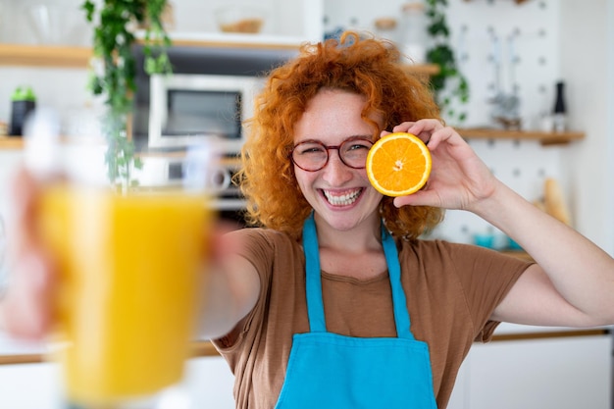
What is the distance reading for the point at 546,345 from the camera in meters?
2.71

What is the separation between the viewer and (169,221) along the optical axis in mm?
436

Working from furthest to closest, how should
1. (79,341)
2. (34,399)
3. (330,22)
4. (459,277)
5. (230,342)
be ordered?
(330,22), (34,399), (459,277), (230,342), (79,341)

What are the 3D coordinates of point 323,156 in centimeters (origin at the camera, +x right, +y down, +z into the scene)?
(4, -11, 130)

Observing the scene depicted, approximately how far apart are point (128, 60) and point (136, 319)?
77.2 inches

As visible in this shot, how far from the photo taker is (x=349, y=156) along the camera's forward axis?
1292 millimetres

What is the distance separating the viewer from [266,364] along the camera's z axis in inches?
48.9

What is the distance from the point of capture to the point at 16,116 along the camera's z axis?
2.72m

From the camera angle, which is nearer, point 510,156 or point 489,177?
point 489,177

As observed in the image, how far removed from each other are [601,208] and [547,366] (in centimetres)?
108

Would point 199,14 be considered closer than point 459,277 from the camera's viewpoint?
No

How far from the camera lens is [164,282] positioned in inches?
17.3

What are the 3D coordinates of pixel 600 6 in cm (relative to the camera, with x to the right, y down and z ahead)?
(168, -113, 327)

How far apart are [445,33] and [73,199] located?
3.25m

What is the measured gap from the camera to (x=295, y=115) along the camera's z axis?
1337mm

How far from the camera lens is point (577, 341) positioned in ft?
9.07

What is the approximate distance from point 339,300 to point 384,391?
0.22 metres

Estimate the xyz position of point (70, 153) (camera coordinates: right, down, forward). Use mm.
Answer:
(-158, -34, 382)

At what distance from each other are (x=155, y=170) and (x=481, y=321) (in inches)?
44.9

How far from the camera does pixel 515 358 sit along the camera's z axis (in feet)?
8.76

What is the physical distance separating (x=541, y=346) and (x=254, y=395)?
75.1 inches

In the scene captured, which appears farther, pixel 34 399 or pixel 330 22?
pixel 330 22

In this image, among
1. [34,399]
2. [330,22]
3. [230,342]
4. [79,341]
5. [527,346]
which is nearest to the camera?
[79,341]
